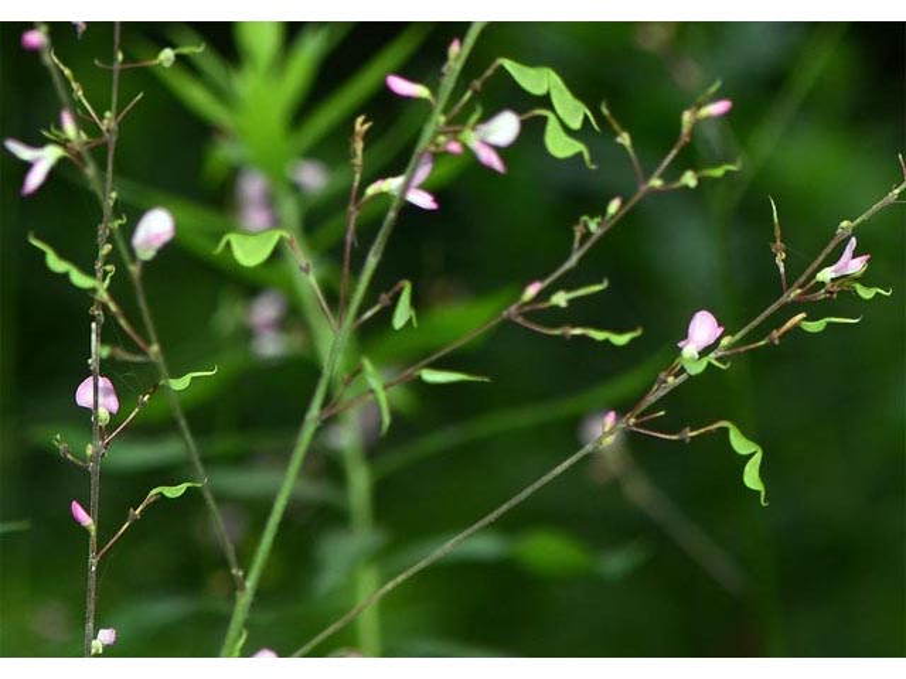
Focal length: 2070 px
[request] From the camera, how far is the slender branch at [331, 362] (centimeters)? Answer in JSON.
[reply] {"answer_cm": 29.9}
